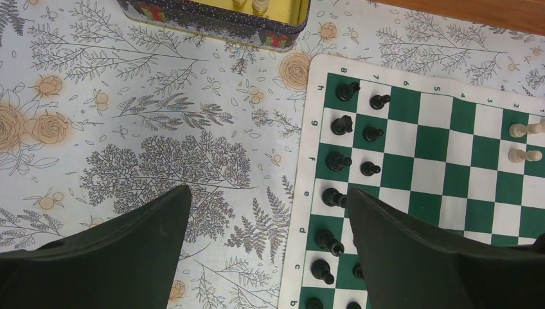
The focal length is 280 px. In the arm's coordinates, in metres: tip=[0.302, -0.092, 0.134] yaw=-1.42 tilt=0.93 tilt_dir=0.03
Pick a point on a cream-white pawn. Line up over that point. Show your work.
Cream-white pawn: at (517, 129)
Where the gripper would land: (249, 182)
Offset right in the image ≈ 0.308 m
Offset up in the image ≈ 0.061 m
Image right, in the arm's axes = (cos(yaw), sin(yaw)) = (cos(-1.42), sin(-1.42)) = (0.150, -0.989)
Image up, in the arm's axes = (-sin(yaw), cos(yaw)) = (0.989, 0.150)
Move = offset right * image right + offset up * image up = 0.308 * (0.150, -0.989) + 0.061 * (0.989, 0.150) = (0.107, -0.295) m
Target = tip + move = (0.302, -0.092) + (0.107, -0.295) = (0.409, -0.387) m
Distance to move = sqrt(0.107^2 + (-0.295)^2) = 0.314 m
Lined up already (within 0.02 m)? 0.314 >= 0.02, so no
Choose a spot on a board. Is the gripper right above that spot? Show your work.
Board: at (449, 179)
Where the gripper would land: (249, 182)
Offset right in the image ≈ 0.225 m
Offset up in the image ≈ 0.002 m
Image right, in the arm's axes = (cos(yaw), sin(yaw)) = (cos(-1.42), sin(-1.42)) = (0.150, -0.989)
Image up, in the arm's axes = (-sin(yaw), cos(yaw)) = (0.989, 0.150)
Move = offset right * image right + offset up * image up = 0.225 * (0.150, -0.989) + 0.002 * (0.989, 0.150) = (0.036, -0.222) m
Target = tip + move = (0.302, -0.092) + (0.036, -0.222) = (0.338, -0.314) m
Distance to move = sqrt(0.036^2 + (-0.222)^2) = 0.225 m
Lined up (within 0.02 m)? 0.225 >= 0.02, so no
